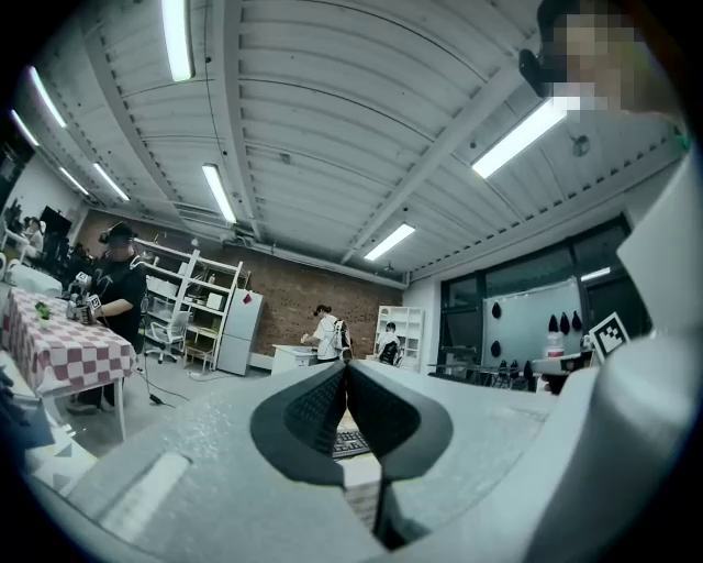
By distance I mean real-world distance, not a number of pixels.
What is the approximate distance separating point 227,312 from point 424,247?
3849 mm

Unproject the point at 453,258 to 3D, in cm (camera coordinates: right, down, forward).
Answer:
(212.6, -40.5, 303.6)

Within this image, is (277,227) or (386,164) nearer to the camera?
(386,164)

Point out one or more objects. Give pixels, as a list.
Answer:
- keyboard (352, 444)

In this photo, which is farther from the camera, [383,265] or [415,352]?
[383,265]

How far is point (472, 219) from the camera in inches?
80.01

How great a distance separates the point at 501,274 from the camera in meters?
2.413

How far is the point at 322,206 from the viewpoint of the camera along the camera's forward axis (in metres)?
2.411

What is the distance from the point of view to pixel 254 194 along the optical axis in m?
2.248

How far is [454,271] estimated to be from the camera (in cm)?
307.3

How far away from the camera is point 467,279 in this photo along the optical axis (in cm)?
310.3

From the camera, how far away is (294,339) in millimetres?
3379

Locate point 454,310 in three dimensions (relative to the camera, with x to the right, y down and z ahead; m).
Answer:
(2.247, 0.676, 3.150)

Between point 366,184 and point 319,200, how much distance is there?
768 mm

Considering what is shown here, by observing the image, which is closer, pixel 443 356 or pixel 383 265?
pixel 443 356

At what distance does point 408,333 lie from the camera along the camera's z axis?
340.8cm

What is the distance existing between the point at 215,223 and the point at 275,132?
240.0 centimetres

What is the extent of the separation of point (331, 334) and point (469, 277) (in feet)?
9.925
